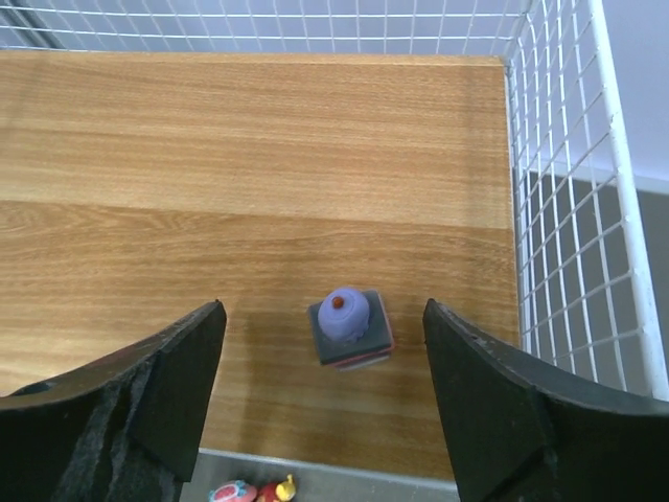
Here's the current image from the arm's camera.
[request] Depth check: is the spot at [76, 398] in front of the spot at [6, 351] from the camera's point of view? Answer yes or no.
[reply] yes
[request] Distance from camera to the spot at [407, 419]: does it exceed 90 millimeters? Answer yes or no.
[reply] yes
[request] Calculate the distance from the spot at [490, 220] to the spot at [620, 160]. Answer in mm. No need to be exact. Just the number.
[reply] 73
[request] Can you measure the spot at [407, 419] to the spot at [76, 398], in mm? No need to be exact. Just the number.
[reply] 111
[request] Guess how far the spot at [70, 92] is from the lens. Answer in mm. No need to be exact. Just the number.
[reply] 216
[request] Compare the depth of the spot at [490, 220] and the spot at [620, 160]. Which is farther?
[reply] spot at [490, 220]
[request] dist the spot at [135, 227] to the spot at [6, 351], in mm? No need to be exact. Just the number.
[reply] 71
[request] Distance of the spot at [135, 227] from the lens, in mm? No need to be exact. Just the number.
[reply] 183
